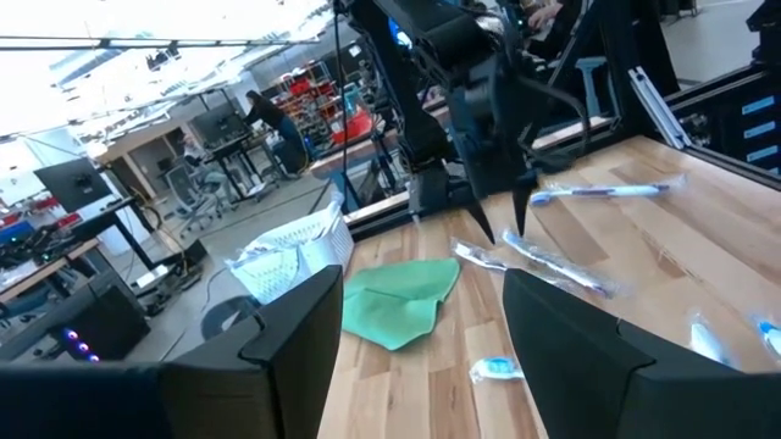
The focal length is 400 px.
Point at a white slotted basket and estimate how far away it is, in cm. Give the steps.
Pixel: (313, 243)
Endpoints: (239, 280), (348, 232)
Size in pixels = √((348 − 239)² + (280 − 232)²) = 119 px
Actual size ≈ 20.3 cm
Distance = focal length × actual size ÷ size in pixels = 400 × 20.3 ÷ 119 = 68.2 cm
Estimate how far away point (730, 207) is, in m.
0.424
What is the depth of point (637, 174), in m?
0.564
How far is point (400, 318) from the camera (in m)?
0.490
